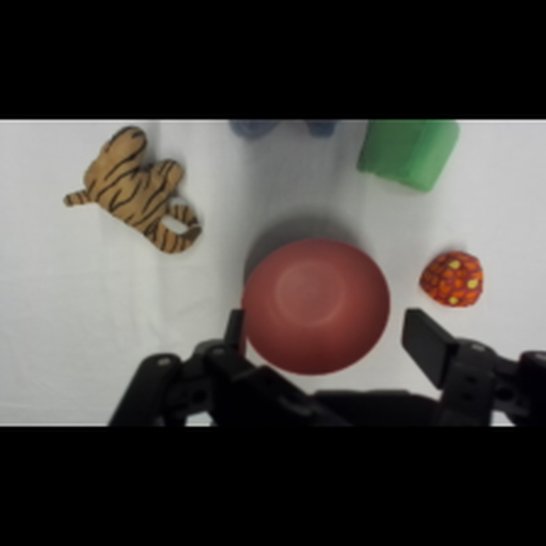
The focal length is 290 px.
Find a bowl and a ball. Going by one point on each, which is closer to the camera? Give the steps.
Bowl: at (315, 305), depth ≈ 40.5 cm
Ball: at (452, 279), depth ≈ 34.9 cm
Compare the depths: 34.9 < 40.5
Answer: ball
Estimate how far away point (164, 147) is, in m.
0.349
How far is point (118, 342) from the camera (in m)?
0.421
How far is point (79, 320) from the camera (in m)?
0.411
